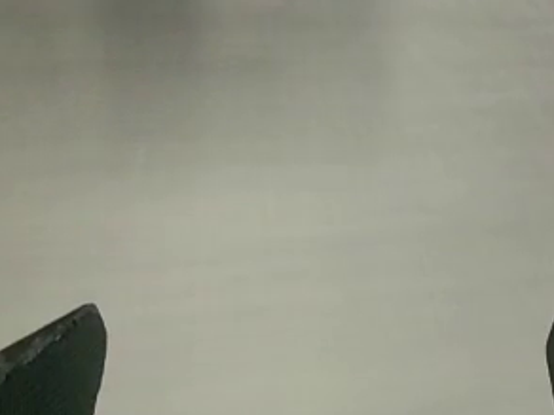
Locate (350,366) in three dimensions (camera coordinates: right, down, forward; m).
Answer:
(0.026, 0.056, 0.258)

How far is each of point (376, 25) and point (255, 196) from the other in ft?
0.20

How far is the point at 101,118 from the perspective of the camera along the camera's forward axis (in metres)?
0.20

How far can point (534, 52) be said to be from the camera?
21.9cm

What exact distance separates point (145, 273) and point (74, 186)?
0.03m

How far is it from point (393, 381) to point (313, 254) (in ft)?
0.21

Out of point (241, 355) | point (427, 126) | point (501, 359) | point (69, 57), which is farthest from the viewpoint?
point (501, 359)

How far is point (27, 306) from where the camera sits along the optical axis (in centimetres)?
22.4

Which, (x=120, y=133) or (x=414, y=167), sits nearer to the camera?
(x=120, y=133)

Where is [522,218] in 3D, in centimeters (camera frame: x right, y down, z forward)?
(8.3, 0.4, 24.5)

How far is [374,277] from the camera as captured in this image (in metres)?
0.24

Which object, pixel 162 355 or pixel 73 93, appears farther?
pixel 162 355

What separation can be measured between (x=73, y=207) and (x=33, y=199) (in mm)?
10

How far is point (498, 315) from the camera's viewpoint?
262 millimetres

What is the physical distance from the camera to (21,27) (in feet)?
0.62

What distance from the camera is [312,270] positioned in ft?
0.78

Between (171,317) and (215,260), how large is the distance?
0.077 feet

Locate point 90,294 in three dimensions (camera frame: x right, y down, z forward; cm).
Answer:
(-5.5, 2.6, 22.6)

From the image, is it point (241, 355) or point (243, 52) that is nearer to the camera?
point (243, 52)

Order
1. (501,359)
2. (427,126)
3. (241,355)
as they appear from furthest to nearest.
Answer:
(501,359)
(241,355)
(427,126)

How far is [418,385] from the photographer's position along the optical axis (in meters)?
0.27

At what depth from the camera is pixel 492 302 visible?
0.848 feet

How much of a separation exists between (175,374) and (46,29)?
0.12 metres
